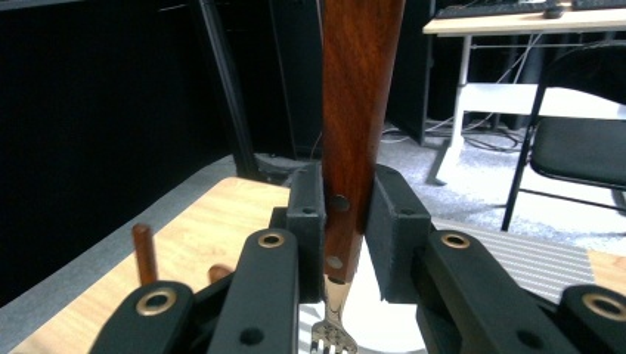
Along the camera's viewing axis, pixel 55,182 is 1.093 metres out.
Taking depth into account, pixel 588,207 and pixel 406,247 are 1.711 metres apart.
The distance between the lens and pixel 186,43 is 1.401 metres.
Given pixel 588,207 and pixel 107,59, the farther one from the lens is pixel 588,207.
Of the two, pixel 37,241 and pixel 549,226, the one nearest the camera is pixel 37,241.
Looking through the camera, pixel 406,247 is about 0.077 metres away.
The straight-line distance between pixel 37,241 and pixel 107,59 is 0.674 metres.
